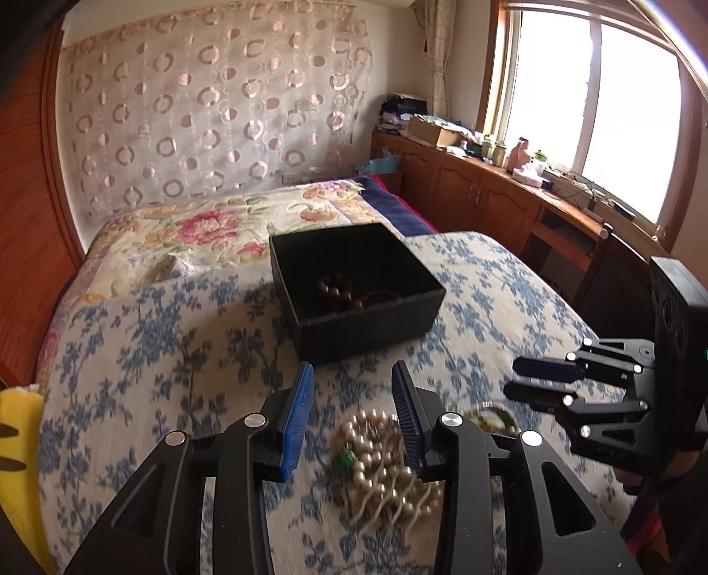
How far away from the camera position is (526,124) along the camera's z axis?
128.5cm

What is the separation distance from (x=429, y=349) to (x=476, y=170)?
1419 mm

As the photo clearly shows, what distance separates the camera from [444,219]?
160.6 cm

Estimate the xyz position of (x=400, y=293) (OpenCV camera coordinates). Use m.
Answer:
(0.048, -0.008, 0.279)

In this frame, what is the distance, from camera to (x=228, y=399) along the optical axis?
18.8 centimetres

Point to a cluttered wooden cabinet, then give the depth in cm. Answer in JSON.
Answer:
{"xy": [472, 185], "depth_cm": 133.5}

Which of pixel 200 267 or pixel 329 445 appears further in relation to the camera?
pixel 200 267

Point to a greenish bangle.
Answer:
(491, 415)

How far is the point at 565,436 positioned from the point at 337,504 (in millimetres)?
212

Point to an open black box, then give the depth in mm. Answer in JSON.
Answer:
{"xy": [367, 327], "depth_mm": 208}

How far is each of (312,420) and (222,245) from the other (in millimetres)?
844

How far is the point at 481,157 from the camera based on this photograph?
1480 millimetres

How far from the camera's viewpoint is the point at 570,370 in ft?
0.49

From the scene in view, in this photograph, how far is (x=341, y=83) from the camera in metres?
1.55

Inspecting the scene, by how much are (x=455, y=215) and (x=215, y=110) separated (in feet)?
5.70

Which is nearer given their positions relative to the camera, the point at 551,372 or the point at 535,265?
the point at 551,372

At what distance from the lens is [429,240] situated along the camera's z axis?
400 millimetres

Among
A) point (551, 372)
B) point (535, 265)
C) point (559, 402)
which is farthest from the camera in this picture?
point (535, 265)

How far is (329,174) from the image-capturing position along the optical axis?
201.9 centimetres

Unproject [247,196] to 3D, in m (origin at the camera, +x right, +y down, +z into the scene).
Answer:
(-0.500, -0.494, 1.150)
